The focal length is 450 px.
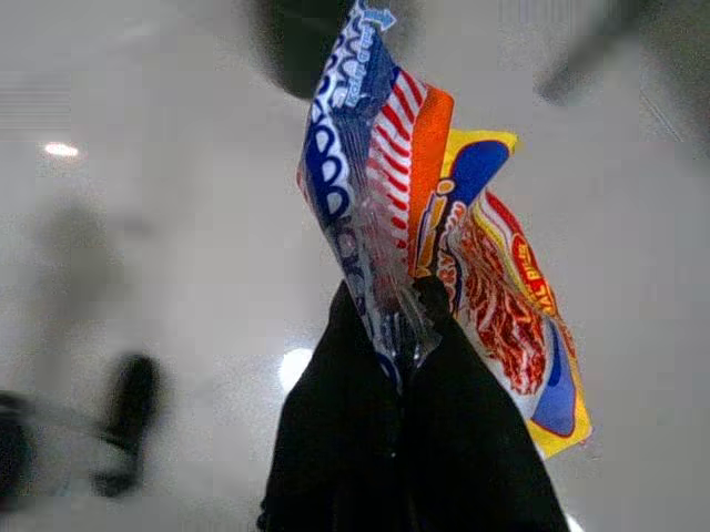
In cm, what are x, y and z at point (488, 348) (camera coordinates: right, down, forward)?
(3.2, 2.1, 10.7)

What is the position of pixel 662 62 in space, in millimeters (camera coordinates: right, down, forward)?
(557, -359, 816)

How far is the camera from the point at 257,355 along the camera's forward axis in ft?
2.079

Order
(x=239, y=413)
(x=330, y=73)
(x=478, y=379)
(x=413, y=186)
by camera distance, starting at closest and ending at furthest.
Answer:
(x=478, y=379), (x=330, y=73), (x=413, y=186), (x=239, y=413)

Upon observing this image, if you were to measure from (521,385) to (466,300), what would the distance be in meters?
0.025

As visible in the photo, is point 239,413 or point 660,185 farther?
point 660,185

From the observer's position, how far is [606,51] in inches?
31.90

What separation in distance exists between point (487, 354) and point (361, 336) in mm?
50

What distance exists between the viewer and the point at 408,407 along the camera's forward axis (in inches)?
2.42

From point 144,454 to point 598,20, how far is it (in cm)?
103.1

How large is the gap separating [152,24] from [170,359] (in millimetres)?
595

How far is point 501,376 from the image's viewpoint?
0.108 meters

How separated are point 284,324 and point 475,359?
596 millimetres

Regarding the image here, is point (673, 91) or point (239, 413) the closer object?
point (239, 413)

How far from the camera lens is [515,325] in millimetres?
116

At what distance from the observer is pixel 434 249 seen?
0.122 metres

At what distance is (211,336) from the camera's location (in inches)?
25.21

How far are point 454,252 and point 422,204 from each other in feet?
0.063

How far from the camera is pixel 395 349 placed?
2.72 inches

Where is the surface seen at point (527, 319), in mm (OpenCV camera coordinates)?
(47, 16, 121)

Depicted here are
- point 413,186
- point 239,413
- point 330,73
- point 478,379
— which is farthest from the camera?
point 239,413

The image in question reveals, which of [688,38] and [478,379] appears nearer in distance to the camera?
[478,379]

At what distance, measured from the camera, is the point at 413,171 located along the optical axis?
4.50 inches
